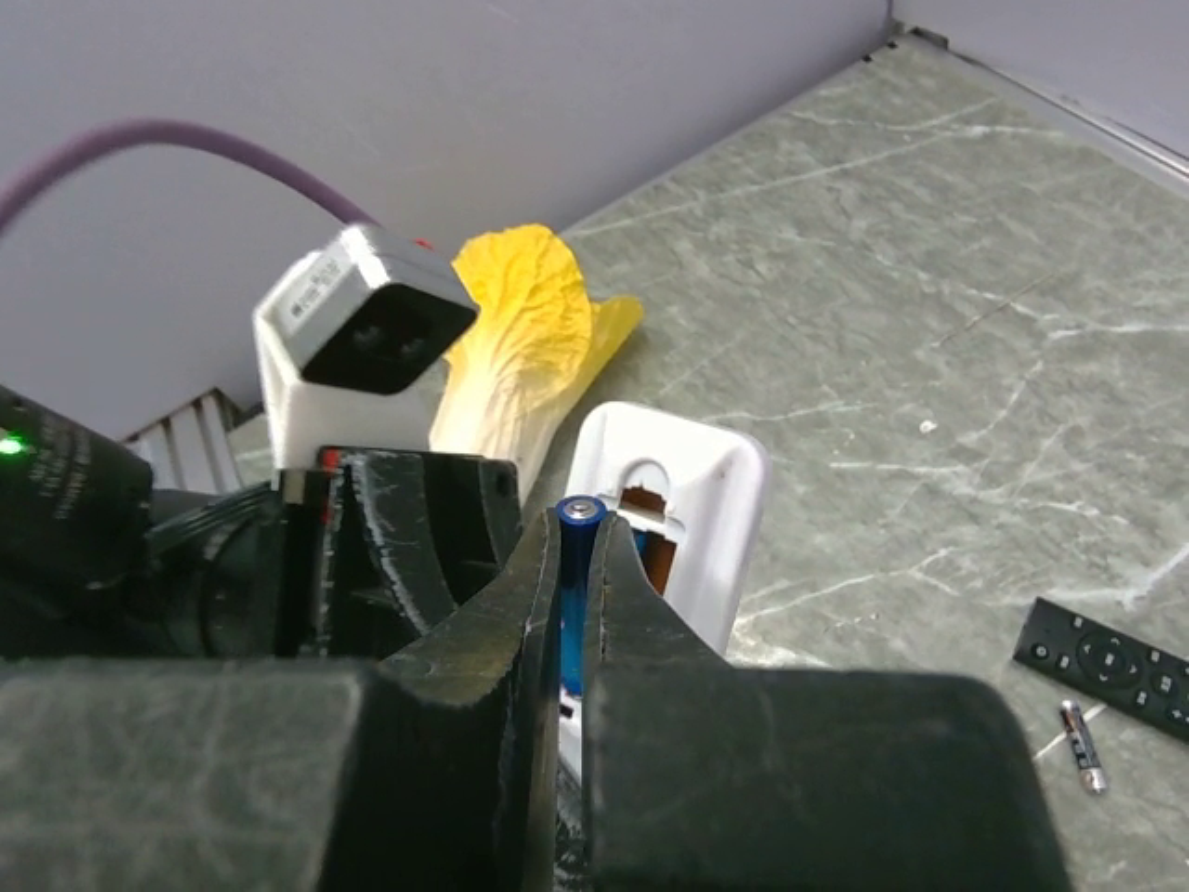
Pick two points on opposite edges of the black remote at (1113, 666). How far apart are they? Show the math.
Actual size ≈ 3.7 cm
Edge pixels: (1098, 699), (1127, 636)
Apparent size = √((1127 − 1098)² + (699 − 636)²) = 69 px
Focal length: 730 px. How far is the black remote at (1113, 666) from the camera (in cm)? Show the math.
Distance from the camera = focal length × actual size ÷ apparent size = 730 × 3.7 ÷ 69 = 39.1 cm
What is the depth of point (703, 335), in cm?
55.3
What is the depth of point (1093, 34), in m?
0.564
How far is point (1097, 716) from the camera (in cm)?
37.5
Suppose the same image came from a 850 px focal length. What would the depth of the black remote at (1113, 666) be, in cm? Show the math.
Distance from the camera = focal length × actual size ÷ apparent size = 850 × 3.7 ÷ 69 = 45.6 cm
